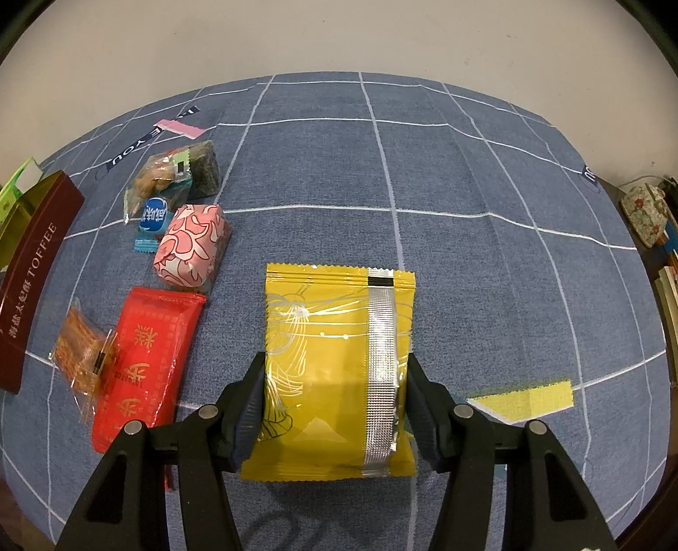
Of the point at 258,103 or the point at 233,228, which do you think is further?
the point at 258,103

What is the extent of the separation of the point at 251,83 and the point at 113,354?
14.76 inches

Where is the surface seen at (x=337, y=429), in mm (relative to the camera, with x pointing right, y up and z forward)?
(-1, -59, 91)

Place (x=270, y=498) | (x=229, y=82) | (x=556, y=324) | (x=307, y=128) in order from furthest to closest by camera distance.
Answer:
(x=229, y=82) → (x=307, y=128) → (x=556, y=324) → (x=270, y=498)

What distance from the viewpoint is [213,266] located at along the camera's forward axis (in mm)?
140

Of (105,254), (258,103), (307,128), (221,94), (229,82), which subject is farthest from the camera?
(229,82)

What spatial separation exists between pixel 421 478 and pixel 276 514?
6.9cm

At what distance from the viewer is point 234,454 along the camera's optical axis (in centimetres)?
6.1

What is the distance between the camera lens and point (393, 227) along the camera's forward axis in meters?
0.165

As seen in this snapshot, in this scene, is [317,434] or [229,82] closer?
[317,434]

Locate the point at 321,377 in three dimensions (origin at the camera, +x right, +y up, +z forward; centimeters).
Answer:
(-0.7, -4.0, 10.0)

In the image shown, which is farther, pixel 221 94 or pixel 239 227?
pixel 221 94

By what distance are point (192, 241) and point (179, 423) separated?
0.311 ft

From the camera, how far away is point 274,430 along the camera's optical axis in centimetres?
9.0

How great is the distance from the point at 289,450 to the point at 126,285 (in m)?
0.149

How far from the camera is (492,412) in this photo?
0.355 feet

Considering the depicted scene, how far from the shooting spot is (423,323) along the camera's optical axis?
0.133 metres

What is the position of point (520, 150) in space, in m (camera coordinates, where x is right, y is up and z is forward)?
(0.209, 0.148, 0.235)

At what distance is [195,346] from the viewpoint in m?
0.124

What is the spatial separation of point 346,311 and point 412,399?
0.047 m

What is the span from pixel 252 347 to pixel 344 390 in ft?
0.176

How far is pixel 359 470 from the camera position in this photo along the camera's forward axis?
8.6cm

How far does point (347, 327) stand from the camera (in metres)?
0.112
